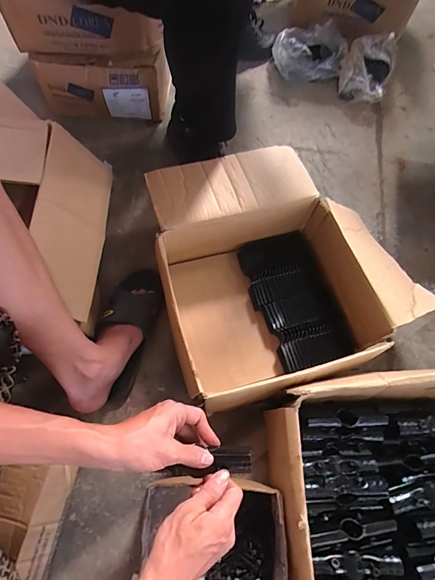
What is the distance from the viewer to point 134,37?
743mm

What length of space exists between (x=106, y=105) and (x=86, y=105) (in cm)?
4.7

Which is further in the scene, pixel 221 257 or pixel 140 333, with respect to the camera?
pixel 221 257

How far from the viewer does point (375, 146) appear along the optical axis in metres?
0.895

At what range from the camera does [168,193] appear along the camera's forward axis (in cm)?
62.2

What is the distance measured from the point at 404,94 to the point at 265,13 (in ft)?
1.605

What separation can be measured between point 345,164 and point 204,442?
0.734m

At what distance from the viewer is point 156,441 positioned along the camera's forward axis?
1.227 feet

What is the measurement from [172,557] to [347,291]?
0.494 meters

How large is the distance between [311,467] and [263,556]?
149 millimetres

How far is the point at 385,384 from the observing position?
0.542 m

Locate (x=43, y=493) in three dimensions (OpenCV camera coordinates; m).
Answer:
(-0.227, 0.265, 0.452)

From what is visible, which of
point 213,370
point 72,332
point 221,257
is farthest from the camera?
point 221,257

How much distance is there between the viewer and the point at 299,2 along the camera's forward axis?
3.228 ft

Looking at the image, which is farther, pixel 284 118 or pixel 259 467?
pixel 284 118

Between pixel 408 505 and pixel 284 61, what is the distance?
1007 millimetres

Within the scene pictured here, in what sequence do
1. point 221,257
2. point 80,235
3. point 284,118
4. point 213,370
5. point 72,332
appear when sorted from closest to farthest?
point 72,332 < point 80,235 < point 213,370 < point 221,257 < point 284,118

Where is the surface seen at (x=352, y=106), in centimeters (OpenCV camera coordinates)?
(35.5, -48.4, 94.3)

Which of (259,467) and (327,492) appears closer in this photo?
(327,492)

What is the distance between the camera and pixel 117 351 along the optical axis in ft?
1.858

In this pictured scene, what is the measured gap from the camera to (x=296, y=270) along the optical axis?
703mm

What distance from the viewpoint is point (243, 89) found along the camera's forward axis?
0.964 metres

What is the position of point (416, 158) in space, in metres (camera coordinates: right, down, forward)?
(0.493, -0.328, 0.895)
